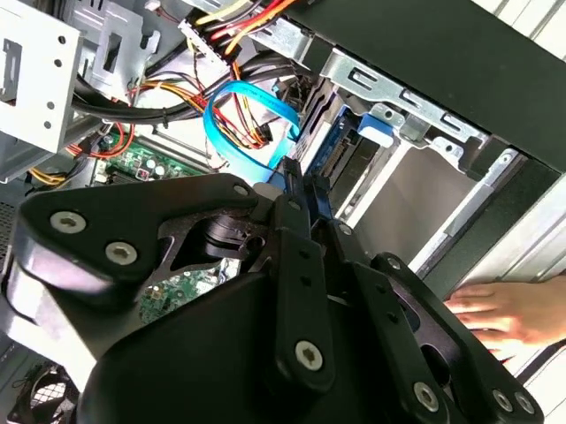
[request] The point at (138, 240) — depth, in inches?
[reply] 3.0in
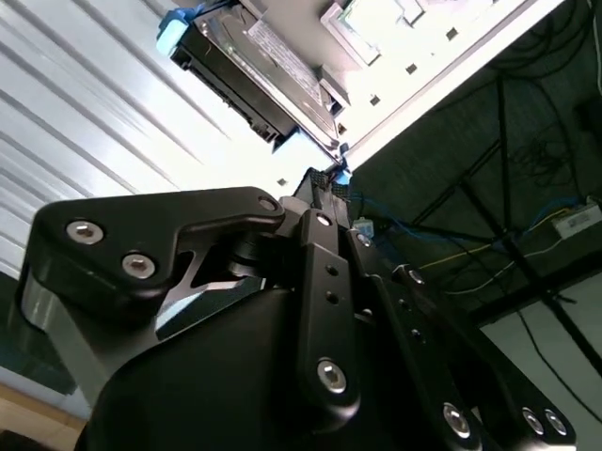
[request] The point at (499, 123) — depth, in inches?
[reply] 45.7in
